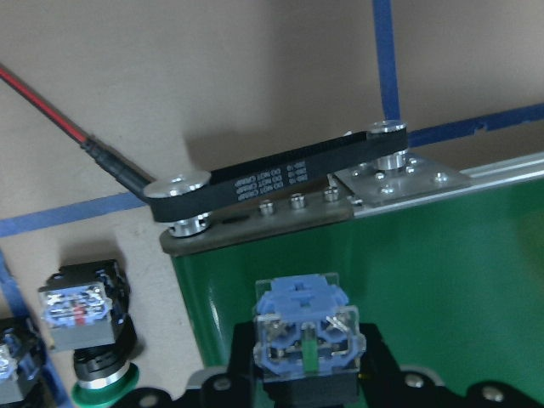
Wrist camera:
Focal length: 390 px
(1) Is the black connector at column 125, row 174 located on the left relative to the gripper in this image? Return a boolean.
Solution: true
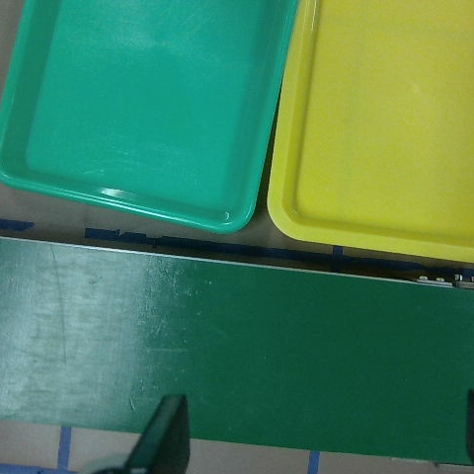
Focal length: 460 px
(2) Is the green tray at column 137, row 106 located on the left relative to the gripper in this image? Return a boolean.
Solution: true
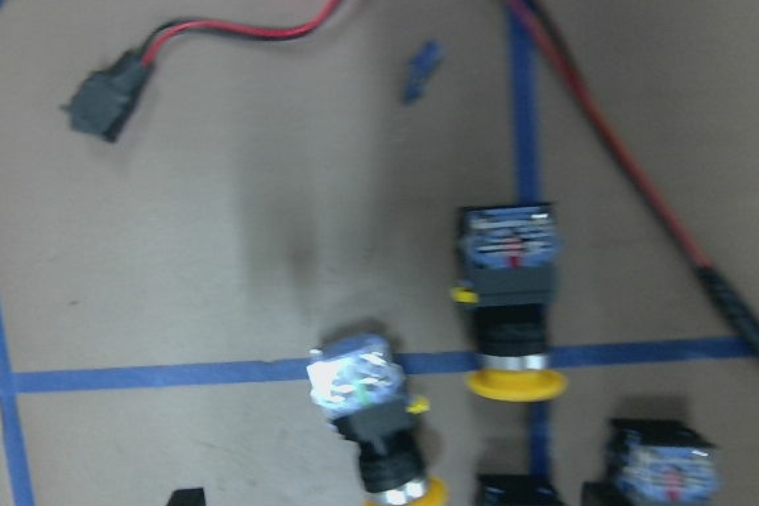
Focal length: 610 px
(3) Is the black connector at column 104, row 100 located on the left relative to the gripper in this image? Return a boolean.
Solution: true
